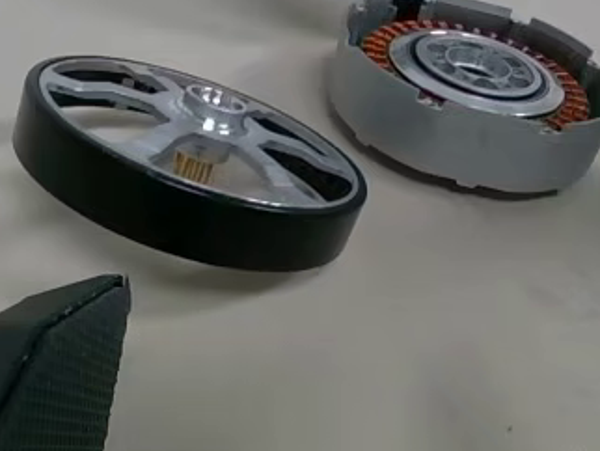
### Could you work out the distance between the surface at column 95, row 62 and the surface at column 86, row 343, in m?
around 0.123 meters

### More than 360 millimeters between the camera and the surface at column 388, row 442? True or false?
false

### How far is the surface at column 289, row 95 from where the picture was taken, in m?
around 0.267 meters

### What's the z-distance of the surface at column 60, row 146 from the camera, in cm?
around 15.1 centimeters

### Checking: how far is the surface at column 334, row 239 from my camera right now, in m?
around 0.172 meters

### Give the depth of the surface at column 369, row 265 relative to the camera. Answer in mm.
around 195 millimeters

